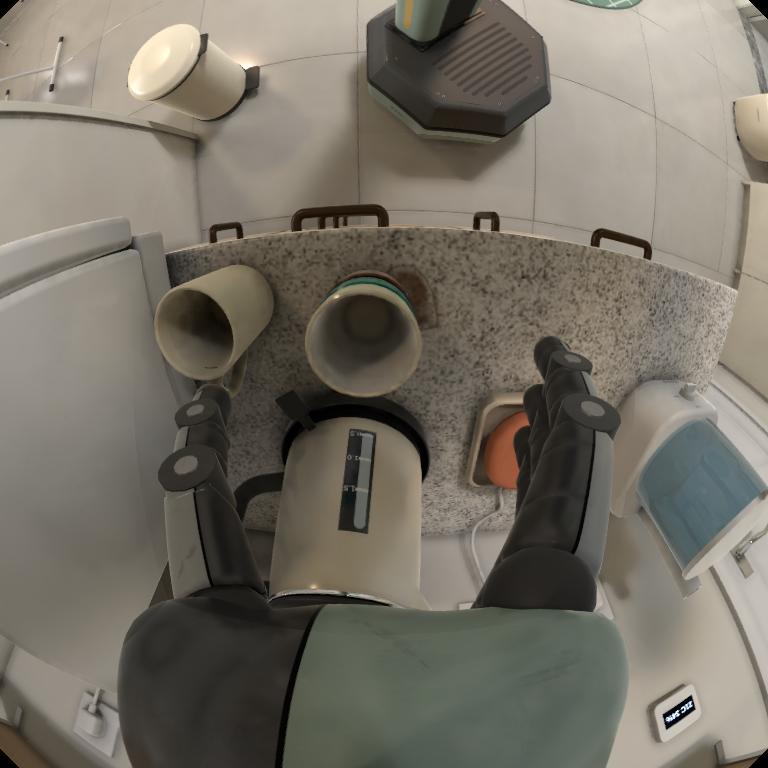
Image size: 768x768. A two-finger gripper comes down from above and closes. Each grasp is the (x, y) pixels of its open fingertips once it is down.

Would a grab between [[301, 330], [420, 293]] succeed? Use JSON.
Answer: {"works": true}

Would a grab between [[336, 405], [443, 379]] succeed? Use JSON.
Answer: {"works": false, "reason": "slips"}

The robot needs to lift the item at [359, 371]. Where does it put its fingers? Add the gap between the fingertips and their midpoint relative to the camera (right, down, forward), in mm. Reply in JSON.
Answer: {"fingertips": [[315, 303], [421, 321]], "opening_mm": 90, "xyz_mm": [-13, -60, 259]}

